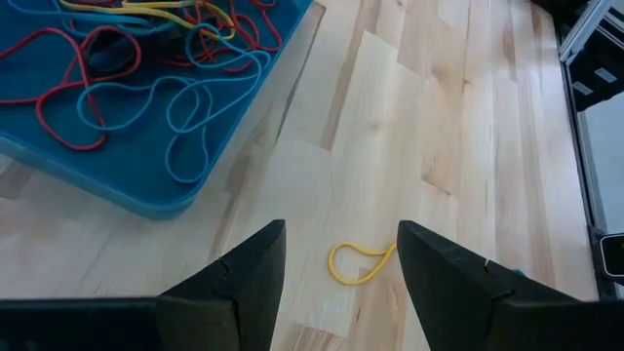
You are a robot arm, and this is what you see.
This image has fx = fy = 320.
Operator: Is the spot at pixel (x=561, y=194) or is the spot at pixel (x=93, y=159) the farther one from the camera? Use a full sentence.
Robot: Of the spot at pixel (x=561, y=194) and the spot at pixel (x=93, y=159), the camera is farther from the spot at pixel (x=561, y=194).
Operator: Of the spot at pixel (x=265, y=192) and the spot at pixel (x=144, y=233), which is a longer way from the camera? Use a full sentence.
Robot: Measured from the camera, the farther of the spot at pixel (x=265, y=192) and the spot at pixel (x=144, y=233) is the spot at pixel (x=265, y=192).
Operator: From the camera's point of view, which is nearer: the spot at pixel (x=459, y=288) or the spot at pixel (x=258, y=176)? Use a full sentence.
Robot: In this photo, of the spot at pixel (x=459, y=288) and the spot at pixel (x=258, y=176), the one closer to the camera is the spot at pixel (x=459, y=288).
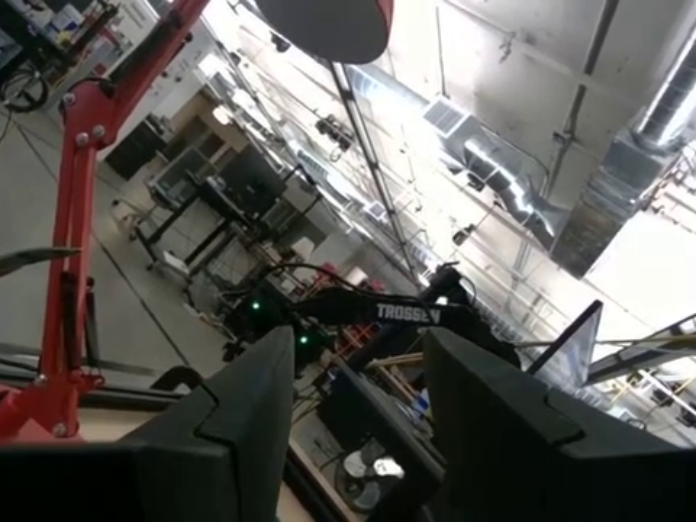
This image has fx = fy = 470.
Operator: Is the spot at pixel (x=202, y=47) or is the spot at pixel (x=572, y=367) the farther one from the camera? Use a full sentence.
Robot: Of the spot at pixel (x=202, y=47) and the spot at pixel (x=572, y=367), the camera is farther from the spot at pixel (x=202, y=47).
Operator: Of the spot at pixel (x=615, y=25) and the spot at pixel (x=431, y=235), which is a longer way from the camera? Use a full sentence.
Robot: Measured from the camera, the farther of the spot at pixel (x=615, y=25) and the spot at pixel (x=431, y=235) is the spot at pixel (x=431, y=235).
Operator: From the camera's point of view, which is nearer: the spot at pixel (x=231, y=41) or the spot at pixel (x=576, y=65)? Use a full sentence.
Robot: In this photo, of the spot at pixel (x=231, y=41) and the spot at pixel (x=576, y=65), the one closer to the camera is the spot at pixel (x=576, y=65).
